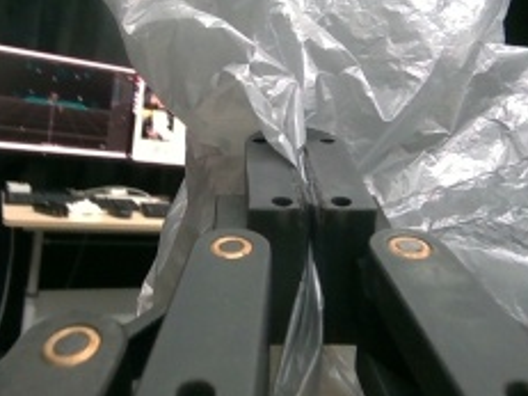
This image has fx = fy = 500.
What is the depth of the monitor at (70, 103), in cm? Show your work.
Physical size ≈ 34.0 cm
Edge pixels: (65, 154), (75, 58)
Size in the image = √((75 − 65)² + (154 − 58)²) = 97 px
Distance from the camera = focal length × physical size ÷ size in the image = 500 × 34.0 ÷ 97 = 175.3 cm
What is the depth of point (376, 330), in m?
0.076
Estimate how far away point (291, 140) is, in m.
0.110
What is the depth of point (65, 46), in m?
1.957
